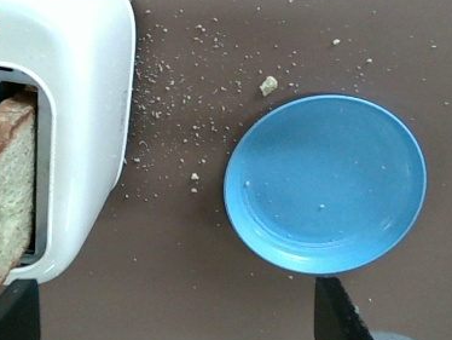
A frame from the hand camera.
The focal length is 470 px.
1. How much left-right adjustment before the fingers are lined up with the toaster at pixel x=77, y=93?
72 millimetres left
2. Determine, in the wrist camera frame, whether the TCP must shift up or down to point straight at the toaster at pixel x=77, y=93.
up
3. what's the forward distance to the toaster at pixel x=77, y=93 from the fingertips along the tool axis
about 138 millimetres
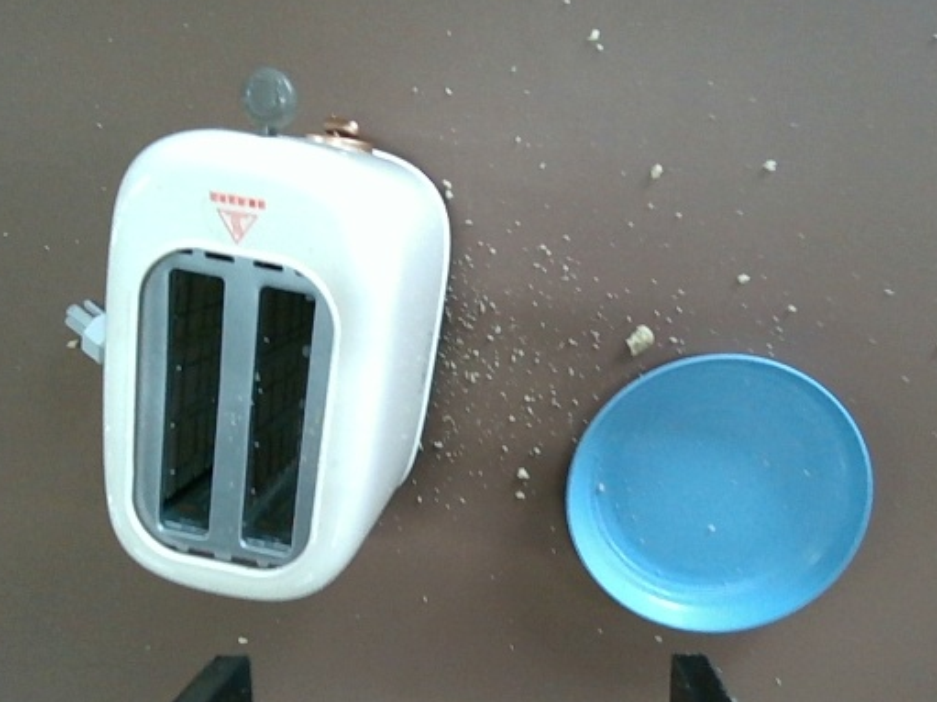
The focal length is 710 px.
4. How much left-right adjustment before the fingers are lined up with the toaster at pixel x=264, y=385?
103 millimetres left
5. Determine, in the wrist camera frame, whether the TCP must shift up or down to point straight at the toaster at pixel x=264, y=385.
up
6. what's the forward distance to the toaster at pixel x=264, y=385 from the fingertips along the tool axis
about 171 millimetres
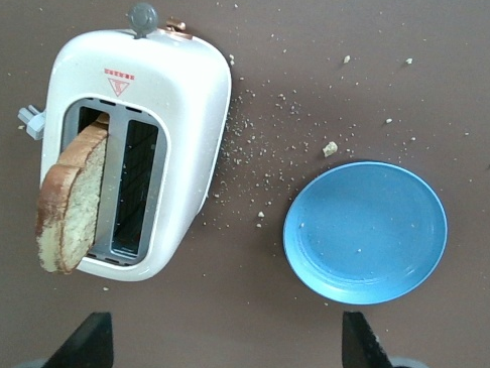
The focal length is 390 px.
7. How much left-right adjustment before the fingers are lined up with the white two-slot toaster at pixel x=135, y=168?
99 millimetres left
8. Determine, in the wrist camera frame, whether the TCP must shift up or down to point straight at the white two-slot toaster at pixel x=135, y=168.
up
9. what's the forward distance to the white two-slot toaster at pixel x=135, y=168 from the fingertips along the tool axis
about 202 millimetres
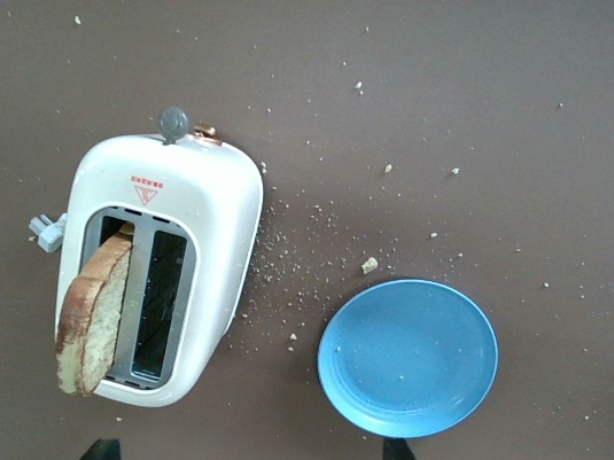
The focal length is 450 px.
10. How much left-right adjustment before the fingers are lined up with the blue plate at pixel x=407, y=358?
155 millimetres right
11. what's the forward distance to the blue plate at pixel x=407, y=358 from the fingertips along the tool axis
about 344 millimetres
